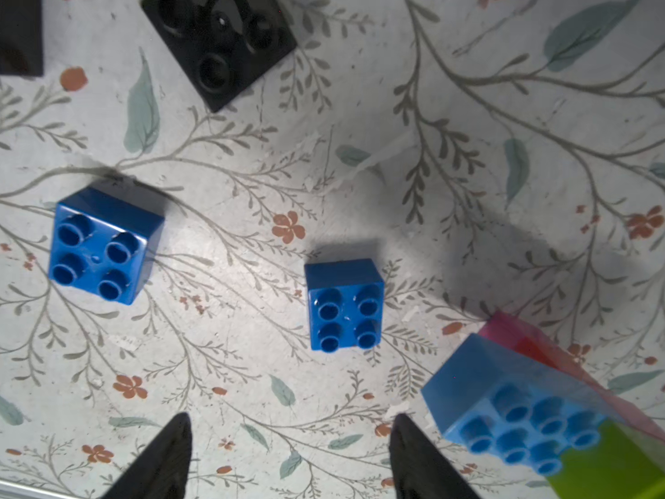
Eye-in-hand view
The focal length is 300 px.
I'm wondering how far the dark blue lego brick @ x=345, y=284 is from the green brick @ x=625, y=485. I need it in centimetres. It comes to 10.6 cm.
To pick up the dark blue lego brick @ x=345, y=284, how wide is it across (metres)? Looks like 0.031 m.
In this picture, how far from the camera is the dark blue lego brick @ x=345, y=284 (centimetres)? Roughly 12.4 cm.
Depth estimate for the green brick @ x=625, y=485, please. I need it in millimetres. About 96 mm from the camera.
